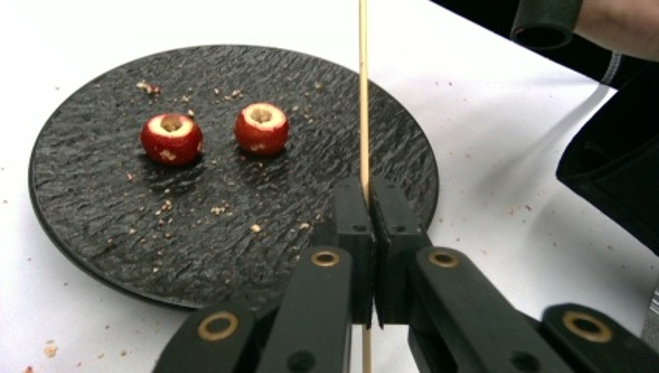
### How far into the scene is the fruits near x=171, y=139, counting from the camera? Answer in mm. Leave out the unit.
169

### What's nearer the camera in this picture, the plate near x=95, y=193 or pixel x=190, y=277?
pixel x=190, y=277

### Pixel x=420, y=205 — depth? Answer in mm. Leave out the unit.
176

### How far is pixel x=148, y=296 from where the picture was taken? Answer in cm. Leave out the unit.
11.8

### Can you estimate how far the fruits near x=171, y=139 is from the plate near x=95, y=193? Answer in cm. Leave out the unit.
4.2

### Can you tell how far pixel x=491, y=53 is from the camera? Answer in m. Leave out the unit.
0.396

